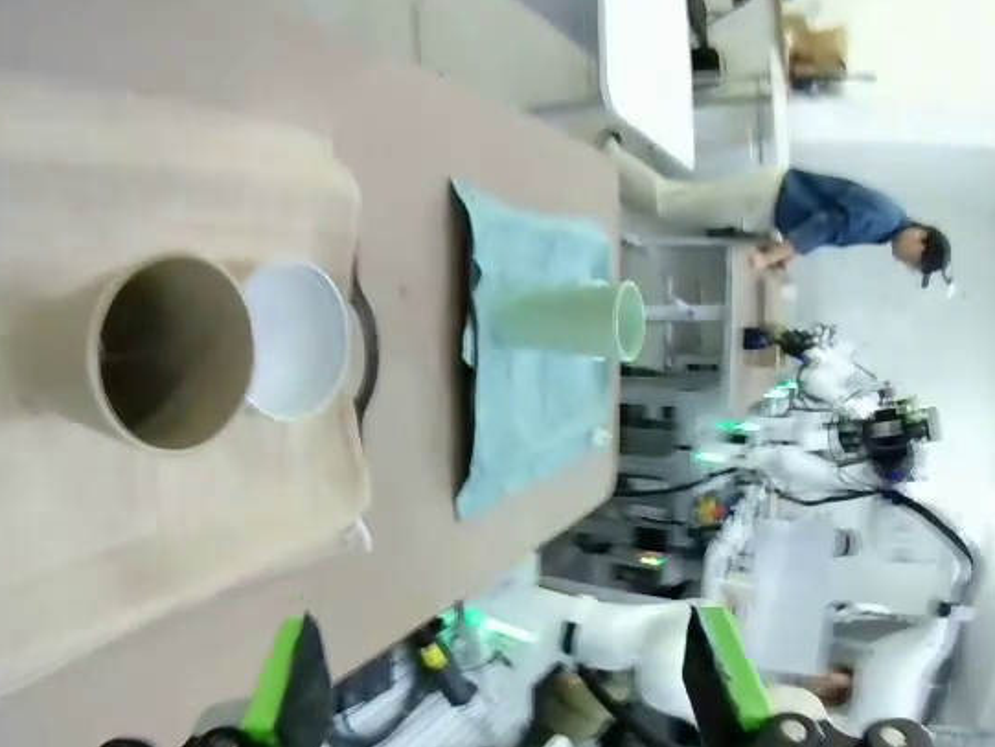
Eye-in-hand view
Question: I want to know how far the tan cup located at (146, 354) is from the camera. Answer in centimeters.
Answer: 31.2

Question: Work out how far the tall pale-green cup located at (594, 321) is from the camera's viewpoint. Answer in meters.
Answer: 0.696

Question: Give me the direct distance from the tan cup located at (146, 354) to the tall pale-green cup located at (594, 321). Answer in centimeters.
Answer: 47.1

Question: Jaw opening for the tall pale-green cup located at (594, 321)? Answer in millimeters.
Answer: 75

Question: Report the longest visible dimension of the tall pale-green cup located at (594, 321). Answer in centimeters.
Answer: 17.6

